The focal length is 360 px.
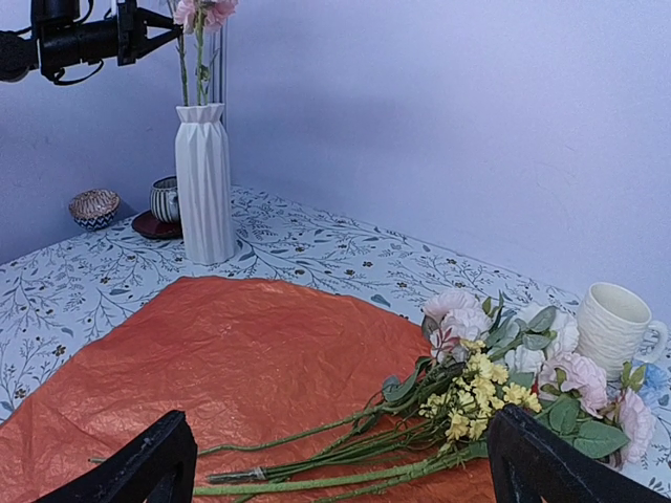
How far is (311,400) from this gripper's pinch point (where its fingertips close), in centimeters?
23.2

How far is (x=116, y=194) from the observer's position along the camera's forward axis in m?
0.67

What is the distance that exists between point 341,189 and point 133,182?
488 millimetres

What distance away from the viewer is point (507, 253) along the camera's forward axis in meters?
0.55

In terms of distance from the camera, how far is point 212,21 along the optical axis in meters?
0.36

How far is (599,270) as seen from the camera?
459 mm

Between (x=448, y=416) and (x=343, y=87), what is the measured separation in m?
0.59

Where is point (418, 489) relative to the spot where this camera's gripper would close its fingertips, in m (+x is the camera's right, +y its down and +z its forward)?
(0.061, 0.132, 0.133)

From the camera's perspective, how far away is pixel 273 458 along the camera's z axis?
248mm

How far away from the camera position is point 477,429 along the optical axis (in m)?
0.23

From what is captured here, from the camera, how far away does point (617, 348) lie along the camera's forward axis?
29.9 centimetres

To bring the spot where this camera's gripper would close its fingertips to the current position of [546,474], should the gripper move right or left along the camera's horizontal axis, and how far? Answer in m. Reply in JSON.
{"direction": "right", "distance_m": 0.048}

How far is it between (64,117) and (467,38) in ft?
2.51

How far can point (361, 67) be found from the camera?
1.959ft

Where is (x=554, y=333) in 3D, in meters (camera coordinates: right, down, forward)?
(0.210, 0.081, 0.295)

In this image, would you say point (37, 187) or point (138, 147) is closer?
point (37, 187)

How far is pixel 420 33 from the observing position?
1.669 feet

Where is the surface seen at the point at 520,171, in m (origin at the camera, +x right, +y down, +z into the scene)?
(0.285, -0.122, 0.495)

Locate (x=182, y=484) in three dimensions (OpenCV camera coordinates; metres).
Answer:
(-0.046, 0.070, 0.083)

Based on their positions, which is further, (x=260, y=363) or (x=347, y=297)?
(x=347, y=297)

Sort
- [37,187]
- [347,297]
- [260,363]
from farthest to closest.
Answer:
[37,187] → [347,297] → [260,363]

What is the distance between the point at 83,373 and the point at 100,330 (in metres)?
0.09

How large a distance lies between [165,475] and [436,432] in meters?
0.22

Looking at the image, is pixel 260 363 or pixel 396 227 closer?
pixel 260 363

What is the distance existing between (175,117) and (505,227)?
30.07 inches

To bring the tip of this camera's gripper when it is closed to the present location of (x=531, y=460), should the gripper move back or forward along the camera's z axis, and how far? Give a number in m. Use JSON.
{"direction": "back", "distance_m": 0.024}

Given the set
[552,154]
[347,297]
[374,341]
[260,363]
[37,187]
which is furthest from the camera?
[37,187]
